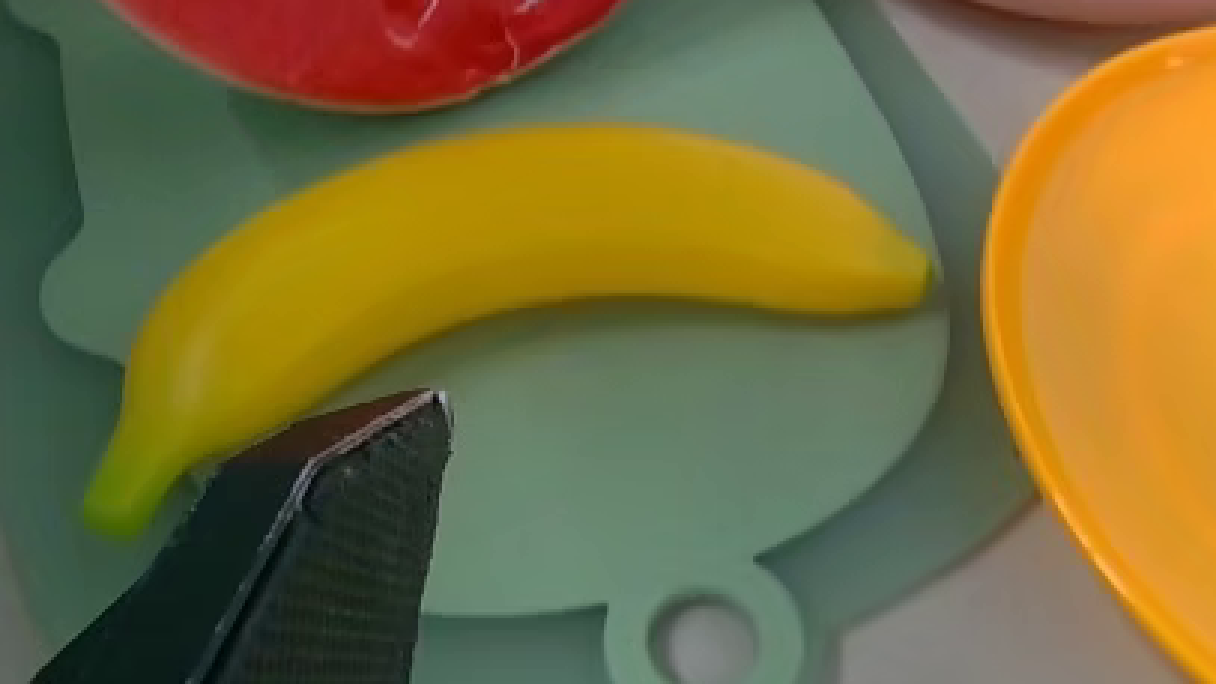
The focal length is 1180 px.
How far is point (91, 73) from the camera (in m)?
0.264
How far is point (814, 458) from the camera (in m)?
0.222
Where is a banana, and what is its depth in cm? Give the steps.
Location: (431, 237)
Edges: (126, 384), (828, 177)
Size in the image = sqrt((828 - 126)^2 + (384 - 177)^2) = 732 px
Actual size ≈ 13.2 cm
Distance = focal length * actual size / size in the image = 1180 * 13.2 / 732 = 21.3 cm
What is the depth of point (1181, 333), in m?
0.245
